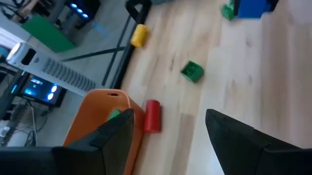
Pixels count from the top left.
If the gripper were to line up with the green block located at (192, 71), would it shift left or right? Right
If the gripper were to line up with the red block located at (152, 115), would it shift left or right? Left
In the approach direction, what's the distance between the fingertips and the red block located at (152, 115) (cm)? 17.2 centimetres
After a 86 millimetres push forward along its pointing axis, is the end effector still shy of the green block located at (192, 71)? Yes
